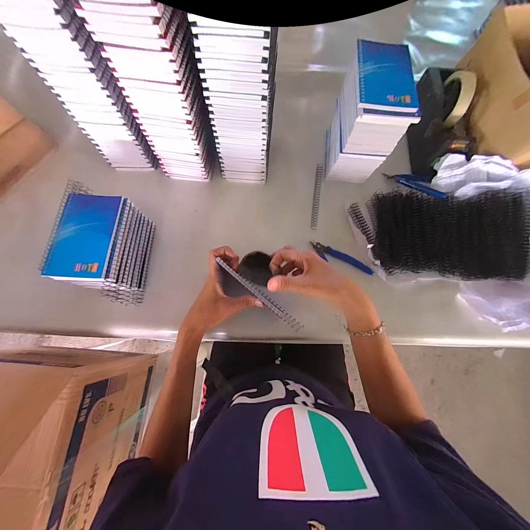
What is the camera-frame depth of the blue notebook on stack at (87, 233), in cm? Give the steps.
Edges: (91, 194), (70, 281)
Physical size parallel to the image plane ≈ 13.2 cm
Apparent size = √((91 - 70)² + (281 - 194)²) = 89 px
Focal length ≈ 230 px
Distance = focal length · physical size / apparent size = 230 · 13.2 / 89 = 34.1 cm
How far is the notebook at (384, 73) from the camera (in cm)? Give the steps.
Edges: (386, 43), (386, 111)
Physical size parallel to the image plane ≈ 10.0 cm
Apparent size = 111 - 43 = 68 px
Distance = focal length · physical size / apparent size = 230 · 10.0 / 68 = 33.8 cm
